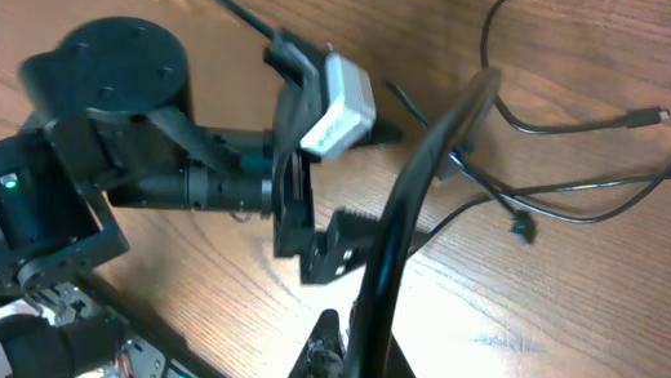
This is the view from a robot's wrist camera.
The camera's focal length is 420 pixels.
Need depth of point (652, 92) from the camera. 31.3 centimetres
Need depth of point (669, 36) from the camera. 30.9 centimetres
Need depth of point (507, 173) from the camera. 35.5 centimetres
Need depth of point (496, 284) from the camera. 35.8 centimetres
